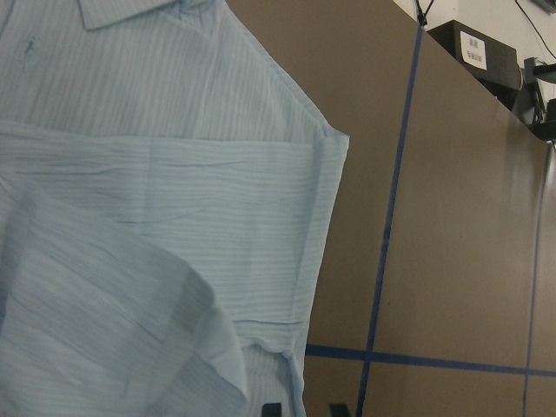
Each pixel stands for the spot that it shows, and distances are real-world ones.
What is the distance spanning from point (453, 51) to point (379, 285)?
0.424m

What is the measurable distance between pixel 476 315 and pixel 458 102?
0.965 ft

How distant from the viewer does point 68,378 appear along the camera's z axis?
24.1 cm

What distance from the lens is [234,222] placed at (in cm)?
32.2

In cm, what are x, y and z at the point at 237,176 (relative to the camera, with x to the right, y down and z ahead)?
(-3.3, -2.8, 32.7)

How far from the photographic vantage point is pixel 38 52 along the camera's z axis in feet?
0.803

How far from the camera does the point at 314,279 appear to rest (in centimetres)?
35.6

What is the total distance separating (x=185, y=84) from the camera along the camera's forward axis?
30.3 centimetres

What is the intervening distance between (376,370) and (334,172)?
0.700 feet

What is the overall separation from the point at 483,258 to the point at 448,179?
0.448 ft

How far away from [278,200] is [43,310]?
0.190m

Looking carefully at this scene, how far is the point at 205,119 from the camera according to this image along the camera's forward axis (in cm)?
31.3

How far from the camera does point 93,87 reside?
0.264m

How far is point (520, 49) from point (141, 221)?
99.6cm

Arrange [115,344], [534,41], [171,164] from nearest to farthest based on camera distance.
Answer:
[115,344]
[171,164]
[534,41]

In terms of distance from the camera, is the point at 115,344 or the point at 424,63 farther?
the point at 424,63

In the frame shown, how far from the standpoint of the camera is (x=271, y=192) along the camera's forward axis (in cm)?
34.5

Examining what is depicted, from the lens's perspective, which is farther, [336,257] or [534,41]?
[534,41]

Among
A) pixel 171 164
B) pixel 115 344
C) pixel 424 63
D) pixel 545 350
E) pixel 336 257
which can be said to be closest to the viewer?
pixel 115 344

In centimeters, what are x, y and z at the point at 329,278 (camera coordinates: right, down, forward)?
(4.9, 6.5, 38.6)

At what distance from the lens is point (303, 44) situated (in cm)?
38.3

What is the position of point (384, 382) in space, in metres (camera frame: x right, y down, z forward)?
(0.112, 0.181, 0.427)

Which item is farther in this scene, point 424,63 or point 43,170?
point 424,63
